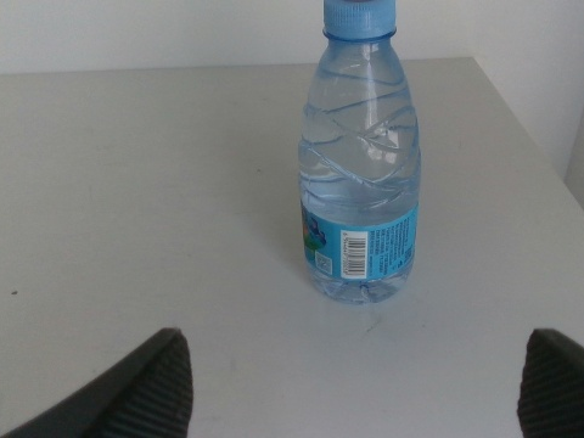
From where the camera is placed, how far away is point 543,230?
1.219 feet

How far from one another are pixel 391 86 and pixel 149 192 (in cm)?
23.5

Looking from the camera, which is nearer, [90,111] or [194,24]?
[90,111]

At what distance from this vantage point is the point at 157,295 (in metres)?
0.335

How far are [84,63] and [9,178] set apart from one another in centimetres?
22.0

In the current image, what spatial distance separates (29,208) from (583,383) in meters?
0.401

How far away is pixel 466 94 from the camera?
0.552m

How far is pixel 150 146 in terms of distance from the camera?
48.1 cm

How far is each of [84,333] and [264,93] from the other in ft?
1.076

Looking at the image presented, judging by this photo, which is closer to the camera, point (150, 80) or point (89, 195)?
point (89, 195)

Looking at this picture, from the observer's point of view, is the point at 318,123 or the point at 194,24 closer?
the point at 318,123

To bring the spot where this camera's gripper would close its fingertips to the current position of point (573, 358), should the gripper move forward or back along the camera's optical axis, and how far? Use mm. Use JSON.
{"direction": "back", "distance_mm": 22}

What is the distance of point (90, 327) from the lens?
0.317m

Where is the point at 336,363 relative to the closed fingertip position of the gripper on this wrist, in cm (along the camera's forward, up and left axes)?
(17.1, -4.5, -0.9)

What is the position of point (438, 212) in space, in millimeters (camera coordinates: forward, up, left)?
(392, 5, -106)

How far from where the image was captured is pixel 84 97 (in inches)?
22.20

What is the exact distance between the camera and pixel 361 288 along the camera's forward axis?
307 millimetres

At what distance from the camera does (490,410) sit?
262 millimetres

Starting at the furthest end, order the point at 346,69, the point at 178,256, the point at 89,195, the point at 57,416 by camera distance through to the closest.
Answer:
1. the point at 89,195
2. the point at 178,256
3. the point at 346,69
4. the point at 57,416

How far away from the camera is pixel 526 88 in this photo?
65.5cm

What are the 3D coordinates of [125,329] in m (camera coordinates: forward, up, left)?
(0.315, -0.061, 0.092)

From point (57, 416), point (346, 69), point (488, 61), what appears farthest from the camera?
point (488, 61)

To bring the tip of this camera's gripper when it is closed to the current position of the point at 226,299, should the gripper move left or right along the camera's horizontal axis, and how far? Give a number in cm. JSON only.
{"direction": "left", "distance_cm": 5.3}

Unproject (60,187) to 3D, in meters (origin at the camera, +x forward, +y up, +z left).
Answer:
(0.432, 0.024, 0.175)

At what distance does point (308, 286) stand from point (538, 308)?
0.446 ft

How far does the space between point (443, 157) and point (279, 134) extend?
0.477 ft

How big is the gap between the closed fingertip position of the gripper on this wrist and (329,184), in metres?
0.161
